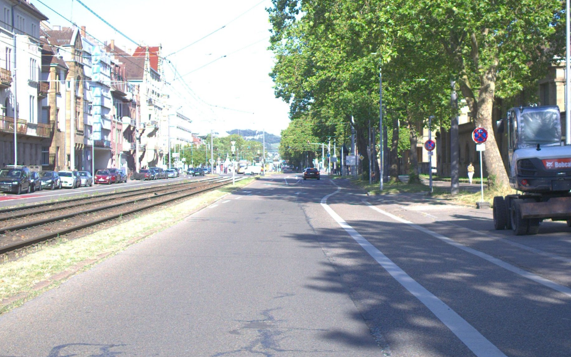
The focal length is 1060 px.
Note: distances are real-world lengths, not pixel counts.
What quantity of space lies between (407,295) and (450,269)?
378cm

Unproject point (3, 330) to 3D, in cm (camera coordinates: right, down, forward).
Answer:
(-258, 138, 975)

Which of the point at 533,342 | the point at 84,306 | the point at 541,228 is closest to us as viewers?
the point at 533,342

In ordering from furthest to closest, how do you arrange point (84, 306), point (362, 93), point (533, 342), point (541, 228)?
point (362, 93), point (541, 228), point (84, 306), point (533, 342)

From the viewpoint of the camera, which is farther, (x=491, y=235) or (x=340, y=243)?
(x=491, y=235)

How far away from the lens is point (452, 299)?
12.5m

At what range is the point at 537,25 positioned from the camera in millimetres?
34826

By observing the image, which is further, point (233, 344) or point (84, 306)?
point (84, 306)

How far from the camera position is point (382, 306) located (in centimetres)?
1179

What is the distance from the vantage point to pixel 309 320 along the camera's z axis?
1061 centimetres

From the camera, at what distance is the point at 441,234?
25.5m

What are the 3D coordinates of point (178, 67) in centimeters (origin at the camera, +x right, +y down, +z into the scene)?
(-533, -550, 5308)

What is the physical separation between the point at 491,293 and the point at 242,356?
18.6 ft

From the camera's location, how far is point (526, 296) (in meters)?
13.1

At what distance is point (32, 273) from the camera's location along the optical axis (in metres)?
14.3

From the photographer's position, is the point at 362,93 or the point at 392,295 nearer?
the point at 392,295

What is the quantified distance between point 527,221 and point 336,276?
31.7 feet

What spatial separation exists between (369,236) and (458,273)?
7.80 metres

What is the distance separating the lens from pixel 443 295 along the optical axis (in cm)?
1296

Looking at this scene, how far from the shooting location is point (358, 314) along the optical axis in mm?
11100

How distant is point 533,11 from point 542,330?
25446 mm

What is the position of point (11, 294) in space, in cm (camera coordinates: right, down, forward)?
(-301, 126, 1168)

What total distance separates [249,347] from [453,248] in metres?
12.6
